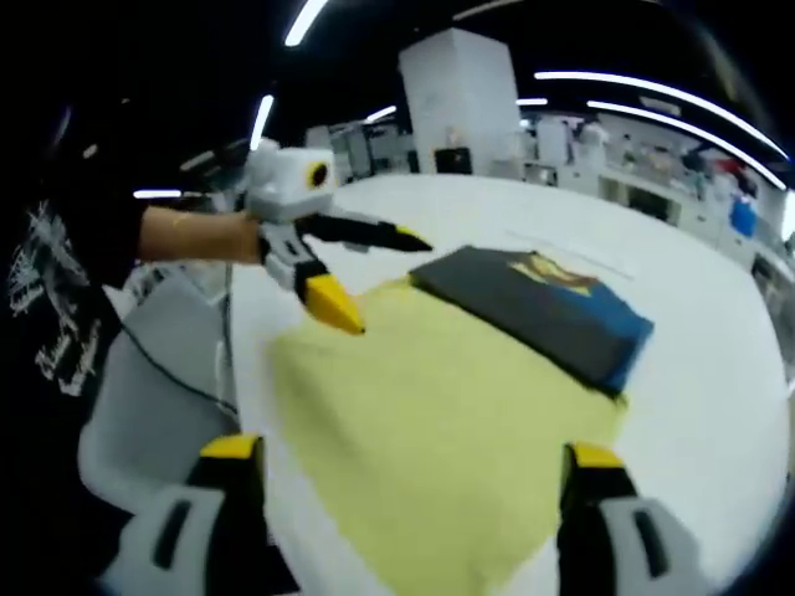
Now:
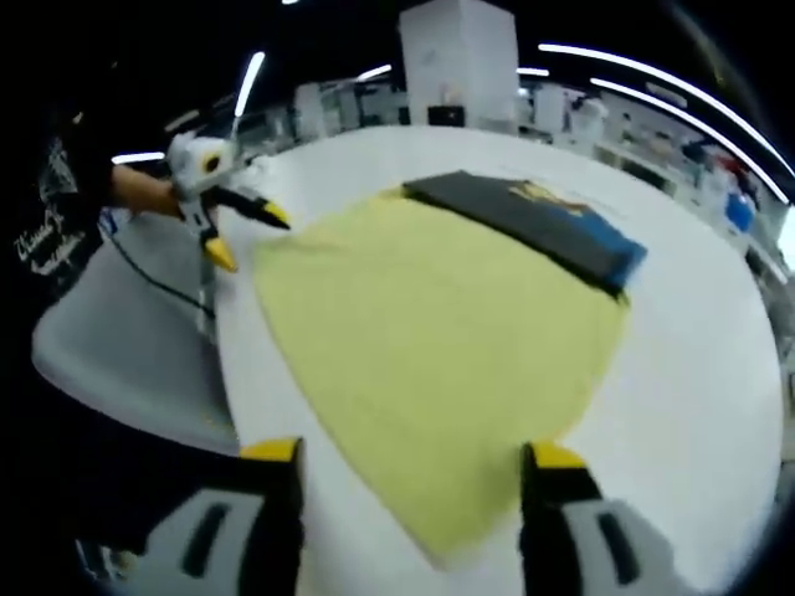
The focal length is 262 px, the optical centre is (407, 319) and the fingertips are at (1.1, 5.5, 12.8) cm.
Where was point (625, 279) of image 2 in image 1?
[626, 376]
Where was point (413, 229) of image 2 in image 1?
[417, 329]
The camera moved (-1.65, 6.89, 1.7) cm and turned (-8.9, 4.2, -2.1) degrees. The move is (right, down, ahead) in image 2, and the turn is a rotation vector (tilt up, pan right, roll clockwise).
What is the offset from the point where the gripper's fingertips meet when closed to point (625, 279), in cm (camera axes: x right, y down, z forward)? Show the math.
In image 1: (626, 376)
Lens distortion: too large to triangulate
Depth ≈ 18.6 cm
Right of the camera ≈ 21.1 cm
Down from the camera ≈ -3.8 cm
Offset = (right, down, depth) - fingertips = (21.1, -3.8, 18.6) - (1.1, 5.5, 12.8) = (20.0, -9.3, 5.8) cm
Between the fingers? no
